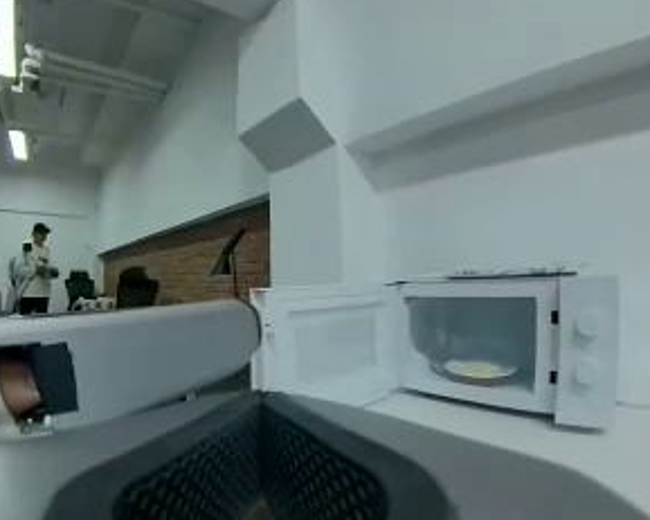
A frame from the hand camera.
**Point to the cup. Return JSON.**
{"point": null}

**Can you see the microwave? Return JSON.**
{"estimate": true}

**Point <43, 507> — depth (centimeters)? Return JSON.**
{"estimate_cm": 4}

